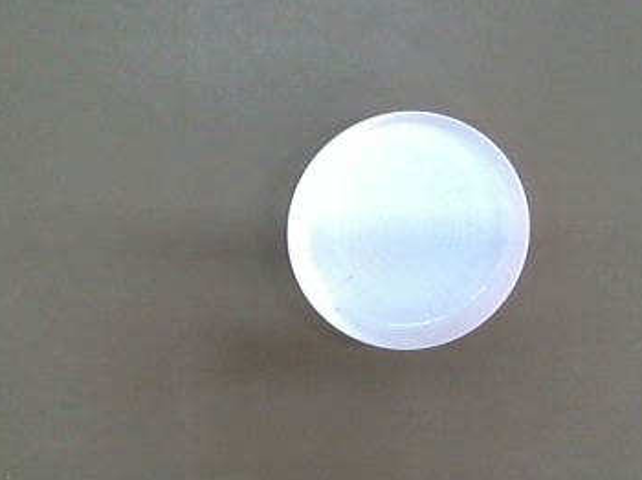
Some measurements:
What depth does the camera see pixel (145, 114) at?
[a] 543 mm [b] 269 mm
a
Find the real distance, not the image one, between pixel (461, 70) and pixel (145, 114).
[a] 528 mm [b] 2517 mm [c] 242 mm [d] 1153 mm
c
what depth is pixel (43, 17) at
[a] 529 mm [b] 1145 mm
a
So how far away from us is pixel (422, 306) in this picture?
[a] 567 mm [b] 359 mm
a
